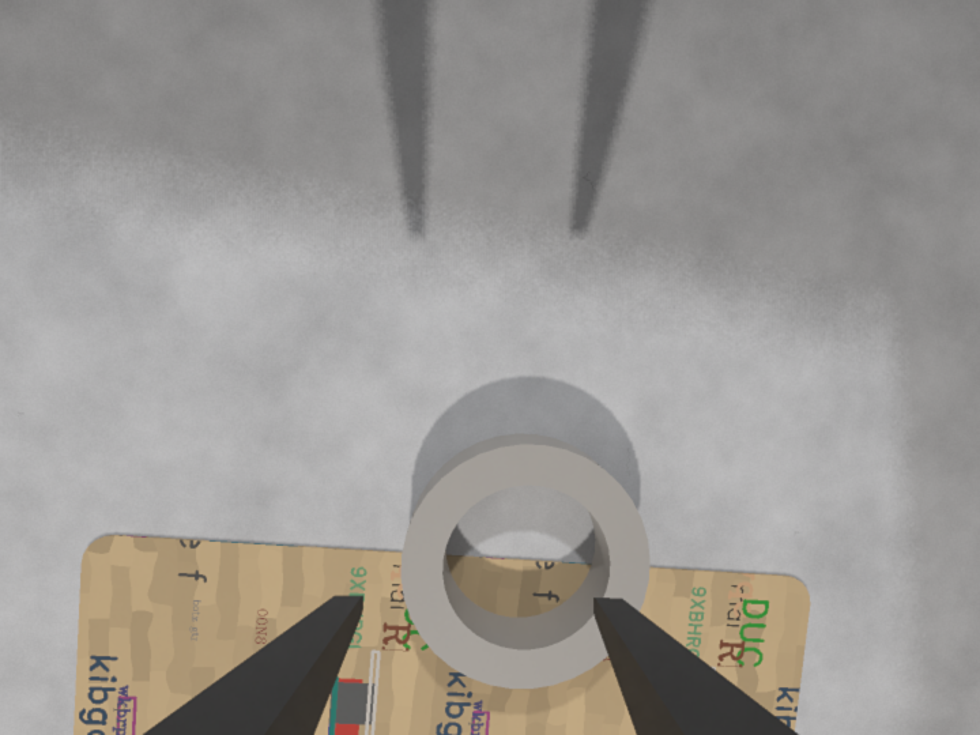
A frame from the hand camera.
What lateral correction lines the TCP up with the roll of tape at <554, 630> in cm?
right: 3.5cm
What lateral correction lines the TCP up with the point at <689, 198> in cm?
right: 10.4cm
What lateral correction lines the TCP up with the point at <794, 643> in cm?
right: 16.5cm
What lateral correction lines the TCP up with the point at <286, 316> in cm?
left: 9.3cm
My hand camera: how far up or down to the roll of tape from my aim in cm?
down: 6.1cm
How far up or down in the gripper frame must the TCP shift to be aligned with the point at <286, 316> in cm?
up: 8.8cm
